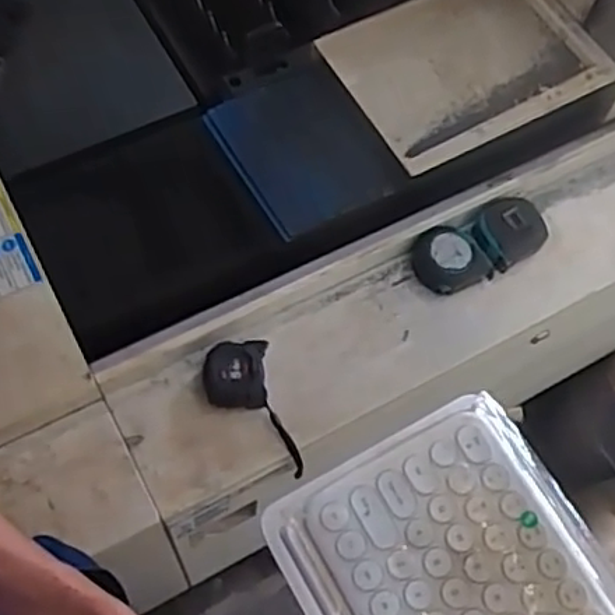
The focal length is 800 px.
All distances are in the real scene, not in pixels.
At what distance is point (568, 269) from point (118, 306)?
20.88 inches

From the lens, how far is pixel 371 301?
3.041 ft

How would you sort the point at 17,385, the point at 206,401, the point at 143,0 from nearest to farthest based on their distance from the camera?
1. the point at 17,385
2. the point at 206,401
3. the point at 143,0

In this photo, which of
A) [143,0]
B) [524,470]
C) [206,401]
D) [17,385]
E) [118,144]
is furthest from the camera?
[143,0]

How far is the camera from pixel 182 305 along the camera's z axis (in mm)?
910

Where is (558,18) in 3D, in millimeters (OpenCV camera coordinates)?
(322, -370, 1029)

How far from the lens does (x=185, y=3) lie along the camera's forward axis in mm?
1092

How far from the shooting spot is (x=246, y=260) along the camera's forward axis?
0.906 meters

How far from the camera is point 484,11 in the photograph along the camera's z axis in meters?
1.049

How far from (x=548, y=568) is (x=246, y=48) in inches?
31.28

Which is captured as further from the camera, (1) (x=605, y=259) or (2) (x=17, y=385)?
(1) (x=605, y=259)

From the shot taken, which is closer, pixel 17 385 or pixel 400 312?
pixel 17 385

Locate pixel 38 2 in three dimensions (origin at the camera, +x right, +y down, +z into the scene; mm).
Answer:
(-359, -407, 1052)

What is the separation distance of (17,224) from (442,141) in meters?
0.493

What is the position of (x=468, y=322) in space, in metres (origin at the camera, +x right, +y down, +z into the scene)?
(0.186, 0.017, 0.927)

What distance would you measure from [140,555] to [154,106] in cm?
65.9

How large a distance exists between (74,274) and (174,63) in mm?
349

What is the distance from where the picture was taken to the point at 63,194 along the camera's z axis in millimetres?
900

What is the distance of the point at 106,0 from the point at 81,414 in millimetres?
593

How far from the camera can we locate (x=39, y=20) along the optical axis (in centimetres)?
104.4

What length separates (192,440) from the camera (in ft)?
2.778

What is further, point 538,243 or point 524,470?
point 538,243

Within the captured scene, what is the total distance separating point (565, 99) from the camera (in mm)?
986
